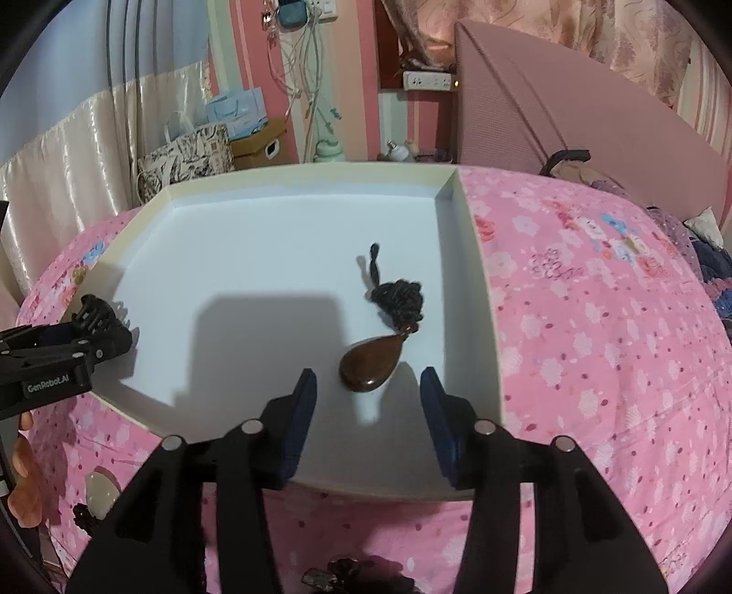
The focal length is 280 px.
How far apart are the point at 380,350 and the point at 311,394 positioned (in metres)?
0.046

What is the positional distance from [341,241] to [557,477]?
19.5cm

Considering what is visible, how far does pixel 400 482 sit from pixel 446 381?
0.182 ft

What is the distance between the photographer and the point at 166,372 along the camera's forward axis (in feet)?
0.470

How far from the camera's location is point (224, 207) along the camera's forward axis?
25.8cm

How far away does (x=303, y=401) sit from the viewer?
9.3 centimetres

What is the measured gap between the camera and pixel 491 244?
0.638 ft

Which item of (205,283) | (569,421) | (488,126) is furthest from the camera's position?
(488,126)

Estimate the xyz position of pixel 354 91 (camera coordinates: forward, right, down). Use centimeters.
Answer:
(69.4, -3.7, -64.2)

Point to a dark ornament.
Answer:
[348, 578]

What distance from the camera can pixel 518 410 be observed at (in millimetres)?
120

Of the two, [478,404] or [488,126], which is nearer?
[478,404]

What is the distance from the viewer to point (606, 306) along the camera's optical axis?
0.478 feet

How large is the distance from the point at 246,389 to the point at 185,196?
0.256m

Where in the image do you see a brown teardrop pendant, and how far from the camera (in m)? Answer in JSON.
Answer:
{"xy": [371, 366], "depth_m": 0.134}

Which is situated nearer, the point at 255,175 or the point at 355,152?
the point at 255,175

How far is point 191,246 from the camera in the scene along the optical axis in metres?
0.223

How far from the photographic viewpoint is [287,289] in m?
0.182

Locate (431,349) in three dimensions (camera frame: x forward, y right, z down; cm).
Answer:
(14.8, 3.5, 2.7)
